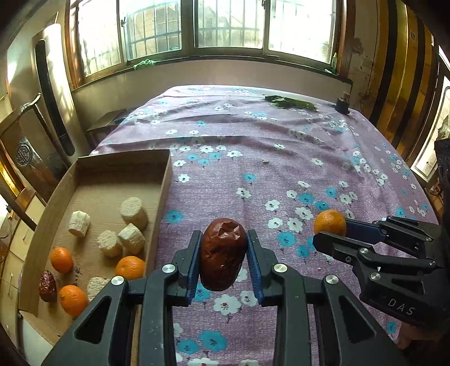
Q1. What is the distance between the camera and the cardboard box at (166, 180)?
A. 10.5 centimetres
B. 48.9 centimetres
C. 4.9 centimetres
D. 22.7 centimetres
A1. D

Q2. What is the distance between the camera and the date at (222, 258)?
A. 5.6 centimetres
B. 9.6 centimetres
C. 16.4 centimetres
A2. B

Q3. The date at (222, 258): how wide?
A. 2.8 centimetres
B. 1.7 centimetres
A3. A

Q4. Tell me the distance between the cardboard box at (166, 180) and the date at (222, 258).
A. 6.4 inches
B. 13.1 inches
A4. A

